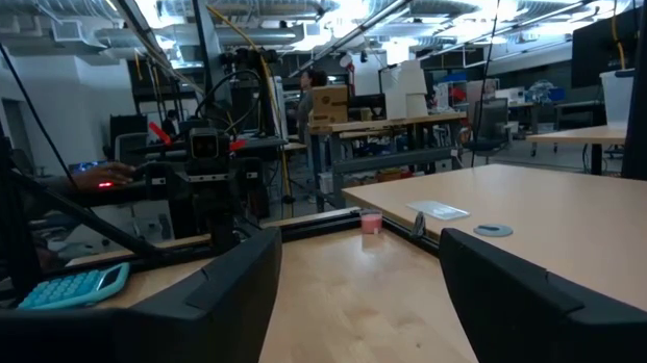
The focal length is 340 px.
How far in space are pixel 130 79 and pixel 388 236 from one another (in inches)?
222.66

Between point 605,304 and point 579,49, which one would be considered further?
point 579,49

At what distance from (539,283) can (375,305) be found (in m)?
0.434

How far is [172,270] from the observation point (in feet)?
2.211

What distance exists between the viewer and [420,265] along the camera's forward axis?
57.8 cm

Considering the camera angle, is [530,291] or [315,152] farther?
[315,152]

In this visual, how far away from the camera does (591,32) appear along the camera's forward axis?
2.060 metres

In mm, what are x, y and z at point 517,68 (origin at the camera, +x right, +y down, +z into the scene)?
(3011, -1766, 5198)

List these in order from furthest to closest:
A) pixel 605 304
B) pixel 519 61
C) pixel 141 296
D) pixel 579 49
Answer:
1. pixel 519 61
2. pixel 579 49
3. pixel 141 296
4. pixel 605 304

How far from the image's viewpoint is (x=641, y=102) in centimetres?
106.1

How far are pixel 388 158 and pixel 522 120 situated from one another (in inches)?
137.79

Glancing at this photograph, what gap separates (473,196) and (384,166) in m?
1.454

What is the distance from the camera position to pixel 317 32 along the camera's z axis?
5132 millimetres

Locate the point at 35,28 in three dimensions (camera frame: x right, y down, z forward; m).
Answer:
(-3.519, -1.874, 4.149)

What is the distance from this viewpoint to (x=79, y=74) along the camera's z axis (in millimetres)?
4823

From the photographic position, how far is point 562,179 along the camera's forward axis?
3.394ft

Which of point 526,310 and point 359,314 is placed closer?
point 526,310

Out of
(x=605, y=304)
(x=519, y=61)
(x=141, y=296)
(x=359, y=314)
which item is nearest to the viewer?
(x=605, y=304)

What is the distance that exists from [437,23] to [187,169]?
5.613 meters

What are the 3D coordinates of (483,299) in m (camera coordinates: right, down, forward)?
(0.041, 0.030, 0.085)

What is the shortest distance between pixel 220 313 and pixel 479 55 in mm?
6311

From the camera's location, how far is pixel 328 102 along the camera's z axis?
2522 millimetres

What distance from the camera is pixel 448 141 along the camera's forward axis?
8.984 feet
